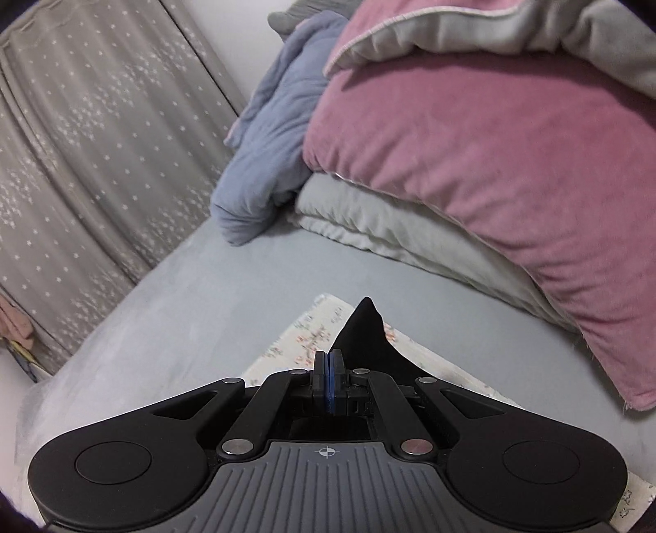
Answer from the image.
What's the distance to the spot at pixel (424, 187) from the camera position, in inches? around 8.8 in
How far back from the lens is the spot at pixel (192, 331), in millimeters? around 528 mm
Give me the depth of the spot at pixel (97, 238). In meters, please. around 1.492 m
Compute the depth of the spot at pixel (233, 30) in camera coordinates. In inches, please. around 47.4 in
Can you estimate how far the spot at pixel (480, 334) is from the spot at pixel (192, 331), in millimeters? around 484 mm
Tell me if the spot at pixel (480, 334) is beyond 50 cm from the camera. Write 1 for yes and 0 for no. 0
